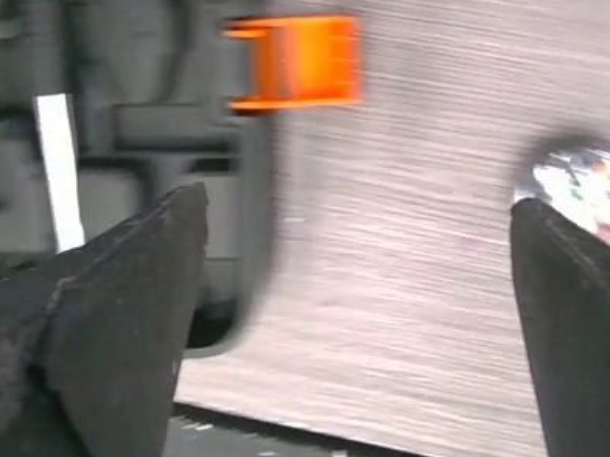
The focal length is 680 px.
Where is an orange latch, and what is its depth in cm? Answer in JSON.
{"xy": [304, 45], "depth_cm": 27.7}
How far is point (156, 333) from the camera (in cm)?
11.8
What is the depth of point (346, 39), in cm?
27.7
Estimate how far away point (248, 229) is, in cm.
27.2
